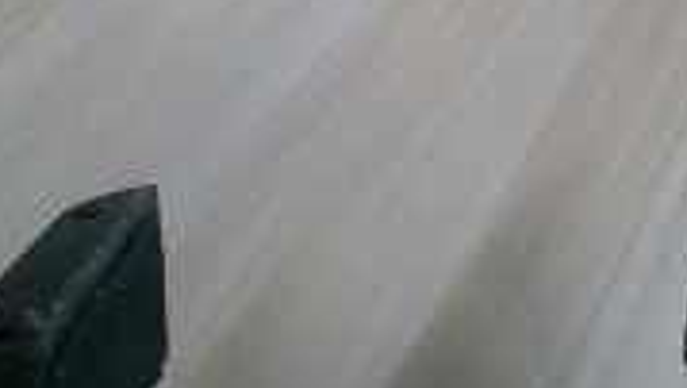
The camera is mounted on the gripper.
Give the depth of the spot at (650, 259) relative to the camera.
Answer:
5.5 inches.
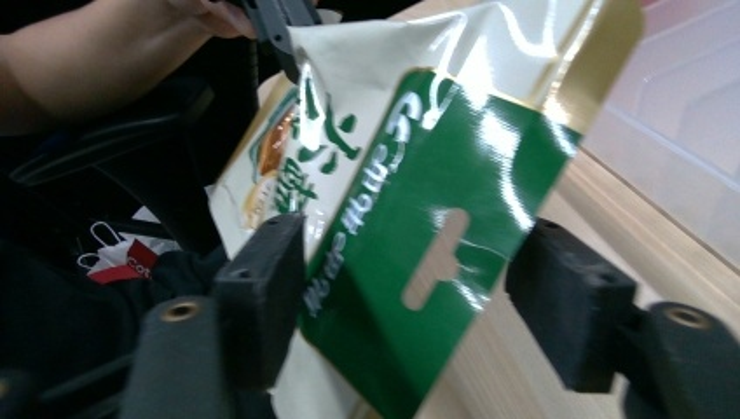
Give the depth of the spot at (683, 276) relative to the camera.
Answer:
6.5 inches.
